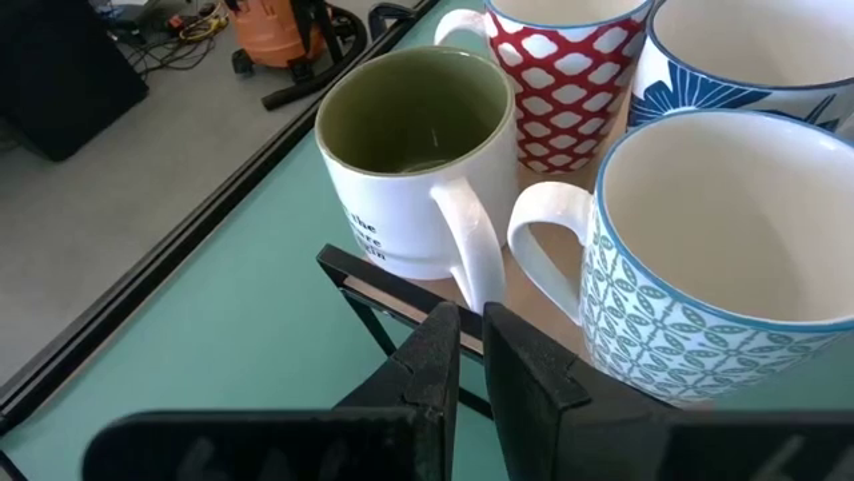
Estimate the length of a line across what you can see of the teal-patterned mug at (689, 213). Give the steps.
Real size ≈ 8.7 cm
Edge pixels: (645, 124), (770, 374)
Apparent size = √((770 − 645)² + (374 − 124)²) = 280 px
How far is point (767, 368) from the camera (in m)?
0.124
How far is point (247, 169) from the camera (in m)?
0.541
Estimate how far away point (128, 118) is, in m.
2.182
